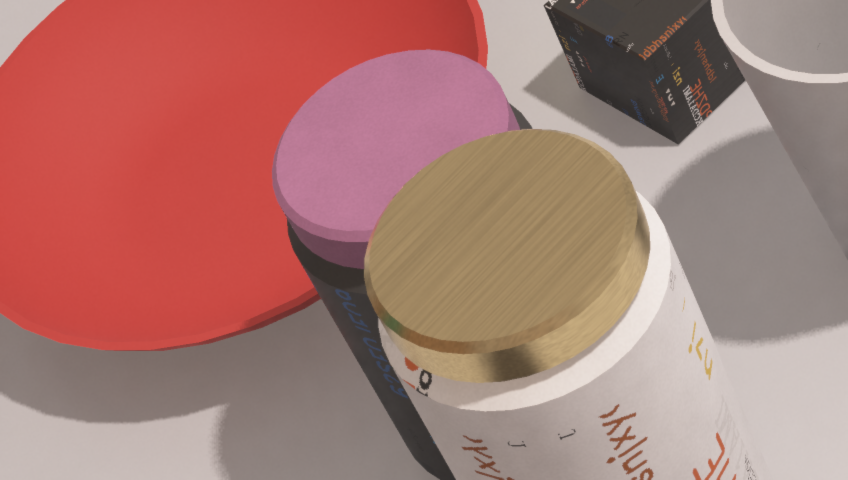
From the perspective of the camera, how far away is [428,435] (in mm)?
791

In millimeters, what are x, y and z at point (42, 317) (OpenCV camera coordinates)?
(-115, 23, 875)

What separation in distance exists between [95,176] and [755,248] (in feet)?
0.744

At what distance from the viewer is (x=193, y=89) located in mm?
952

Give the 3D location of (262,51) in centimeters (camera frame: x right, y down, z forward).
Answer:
(-5.3, -6.1, 95.0)

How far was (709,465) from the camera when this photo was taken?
0.702 meters

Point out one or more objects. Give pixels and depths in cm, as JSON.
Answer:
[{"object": "jar", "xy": [550, 321], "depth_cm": 64.8}]

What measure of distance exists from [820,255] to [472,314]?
198mm

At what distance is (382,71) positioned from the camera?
762 mm

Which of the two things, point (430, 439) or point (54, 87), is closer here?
point (430, 439)

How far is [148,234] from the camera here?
91.7 centimetres

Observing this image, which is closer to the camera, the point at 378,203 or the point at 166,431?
the point at 378,203

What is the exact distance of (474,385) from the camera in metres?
0.664

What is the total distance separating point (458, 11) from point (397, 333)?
0.252 metres

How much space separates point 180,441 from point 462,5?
15.9cm

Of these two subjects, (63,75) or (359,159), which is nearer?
(359,159)

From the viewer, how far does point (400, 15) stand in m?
0.923

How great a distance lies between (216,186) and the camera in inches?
36.22
